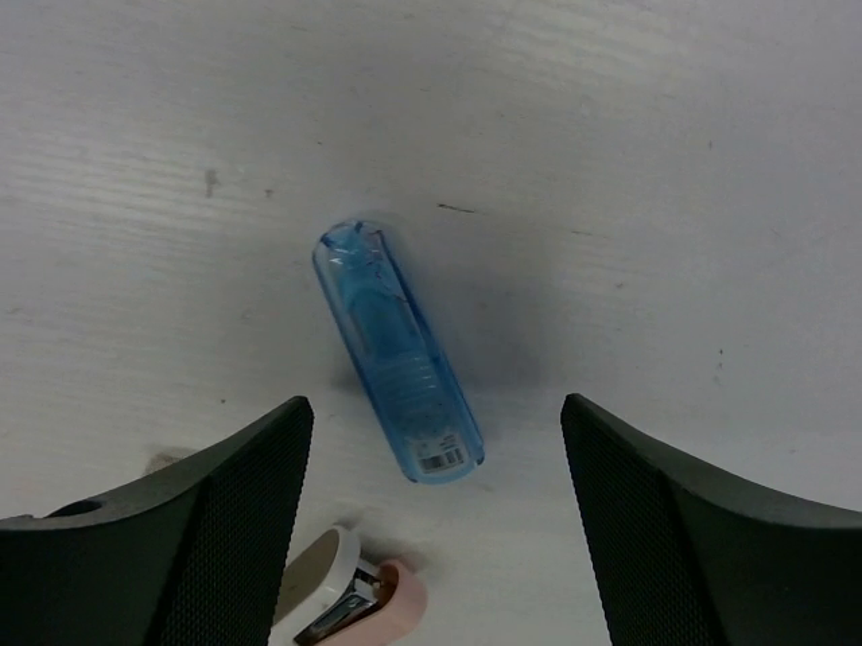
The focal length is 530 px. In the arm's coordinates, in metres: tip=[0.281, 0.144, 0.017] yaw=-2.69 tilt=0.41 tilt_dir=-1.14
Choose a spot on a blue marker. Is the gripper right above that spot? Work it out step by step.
Blue marker: at (402, 366)
Spot straight below the gripper: (436, 394)
Gap right in the image ≈ -0.010 m
Gap up in the image ≈ 0.010 m
Image right, in the arm's axes = (cos(yaw), sin(yaw)) = (cos(-2.69), sin(-2.69)) = (-0.900, -0.436)
Image up, in the arm's axes = (-sin(yaw), cos(yaw)) = (0.436, -0.900)
Move = gap right × image right + gap up × image up = -0.010 × (-0.900, -0.436) + 0.010 × (0.436, -0.900) = (0.013, -0.005) m
Target = tip + move = (0.281, 0.144) + (0.013, -0.005) = (0.294, 0.139) m
Distance to move = √(0.013² + (-0.005)²) = 0.014 m
Lined up (within 0.02 m)? 0.014 < 0.02, so yes
